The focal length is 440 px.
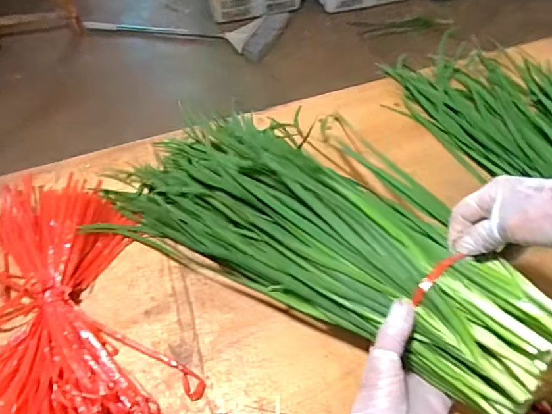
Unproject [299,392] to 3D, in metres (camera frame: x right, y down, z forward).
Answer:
(0.021, 0.170, 0.405)

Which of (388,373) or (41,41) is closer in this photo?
(388,373)

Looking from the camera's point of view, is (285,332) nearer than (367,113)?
Yes

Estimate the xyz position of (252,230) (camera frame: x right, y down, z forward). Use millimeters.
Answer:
(-24, 23, 432)

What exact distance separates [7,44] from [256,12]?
1.02 m

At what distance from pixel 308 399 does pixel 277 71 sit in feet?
4.59

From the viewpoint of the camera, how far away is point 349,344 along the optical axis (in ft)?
1.39

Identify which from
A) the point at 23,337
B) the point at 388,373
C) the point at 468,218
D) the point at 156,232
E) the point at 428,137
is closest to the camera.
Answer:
the point at 388,373

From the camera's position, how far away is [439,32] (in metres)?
1.66

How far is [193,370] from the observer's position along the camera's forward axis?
0.41m

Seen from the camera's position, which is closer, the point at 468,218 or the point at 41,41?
the point at 468,218

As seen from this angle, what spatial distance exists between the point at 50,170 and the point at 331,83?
4.077ft

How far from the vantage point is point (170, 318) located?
0.45 meters

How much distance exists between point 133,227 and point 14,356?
6.85 inches

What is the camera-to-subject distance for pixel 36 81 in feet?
6.11

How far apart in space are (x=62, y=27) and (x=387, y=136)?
5.731ft

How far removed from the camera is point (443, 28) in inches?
66.21

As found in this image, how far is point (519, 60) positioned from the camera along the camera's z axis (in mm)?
666

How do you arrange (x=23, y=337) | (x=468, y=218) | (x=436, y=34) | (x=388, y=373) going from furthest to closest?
(x=436, y=34) > (x=23, y=337) > (x=468, y=218) > (x=388, y=373)

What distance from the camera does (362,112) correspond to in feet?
2.04

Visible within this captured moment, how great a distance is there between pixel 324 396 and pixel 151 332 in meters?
0.18

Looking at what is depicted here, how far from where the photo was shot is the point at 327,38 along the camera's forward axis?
1.71m

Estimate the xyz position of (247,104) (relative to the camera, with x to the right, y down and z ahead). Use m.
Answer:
(-0.106, -0.369, 1.594)
